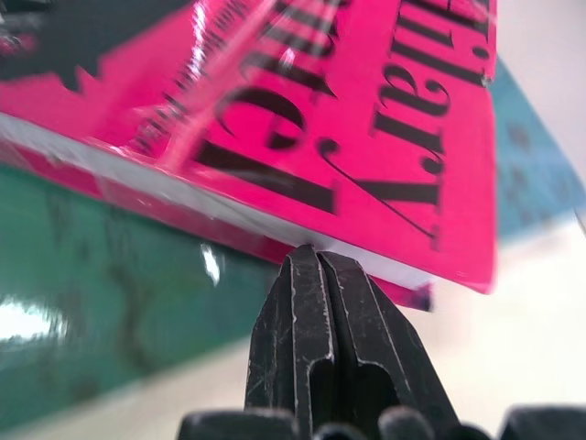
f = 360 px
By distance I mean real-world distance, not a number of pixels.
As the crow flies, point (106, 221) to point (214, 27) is 7.0 centimetres.
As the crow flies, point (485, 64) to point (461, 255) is 8.6 centimetres.
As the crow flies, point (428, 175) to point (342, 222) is 3.5 centimetres.
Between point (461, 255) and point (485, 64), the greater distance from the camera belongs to point (485, 64).
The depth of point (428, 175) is 11.0 centimetres.
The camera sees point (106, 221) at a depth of 10.9 centimetres.
